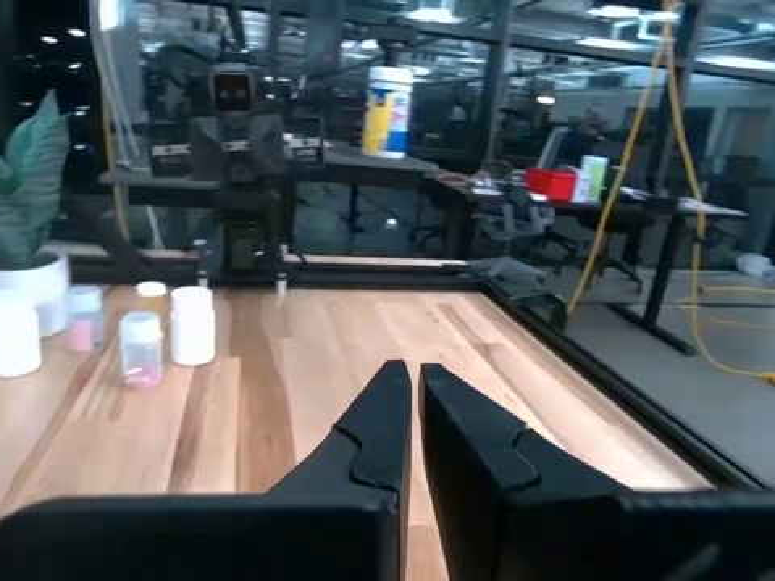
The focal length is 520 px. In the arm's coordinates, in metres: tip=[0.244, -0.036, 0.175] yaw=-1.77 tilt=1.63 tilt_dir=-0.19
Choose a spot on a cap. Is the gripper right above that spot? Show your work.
Cap: pixel (141, 323)
Going straight down, the gripper lands: below the picture
Gap right in the picture ≈ -0.203 m
Gap up in the picture ≈ 0.324 m
Picture right, in the arm's axes = (cos(yaw), sin(yaw)) = (cos(-1.77), sin(-1.77)) = (-0.198, -0.980)
Picture up, in the arm's axes = (-sin(yaw), cos(yaw)) = (0.980, -0.198)
Move = gap right × picture right + gap up × picture up = -0.203 × (-0.198, -0.980) + 0.324 × (0.980, -0.198) = (0.358, 0.135) m
Target = tip + move = (0.244, -0.036) + (0.358, 0.135) = (0.602, 0.099) m
Distance to move = √(0.358² + 0.135²) = 0.383 m
Lined up (within 0.02 m)? 0.383 ≥ 0.02, so no
